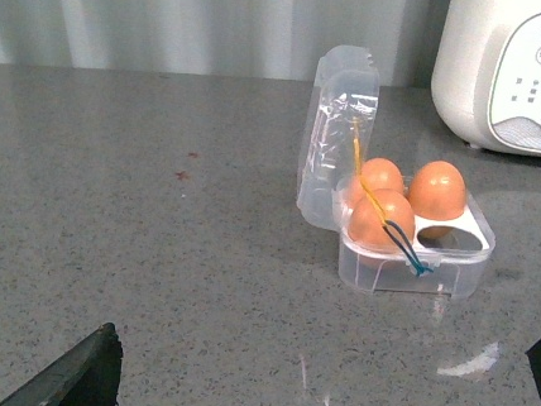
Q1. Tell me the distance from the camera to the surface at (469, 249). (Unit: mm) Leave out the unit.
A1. 322

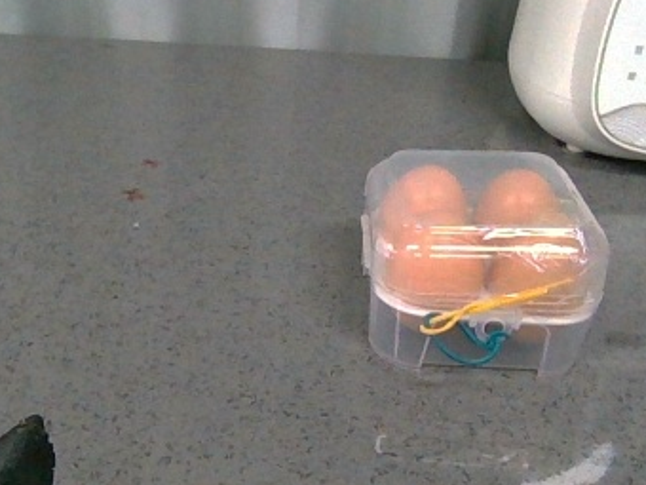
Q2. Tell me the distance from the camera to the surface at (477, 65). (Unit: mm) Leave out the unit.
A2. 757

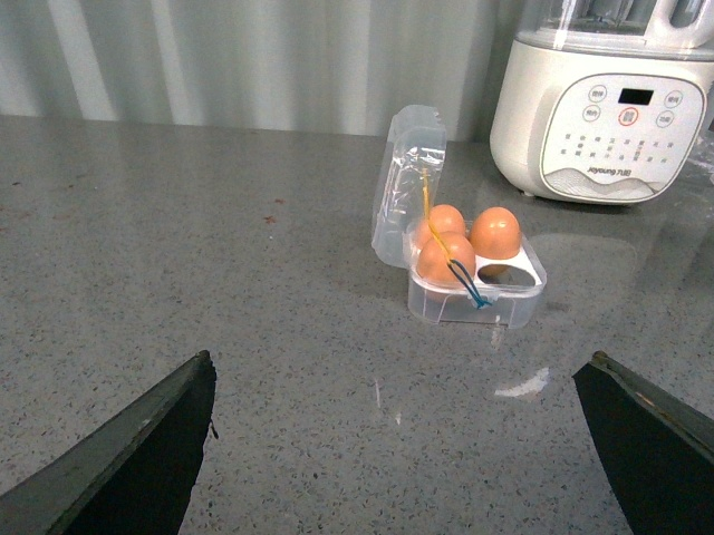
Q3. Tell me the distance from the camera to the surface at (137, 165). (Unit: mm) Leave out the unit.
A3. 588

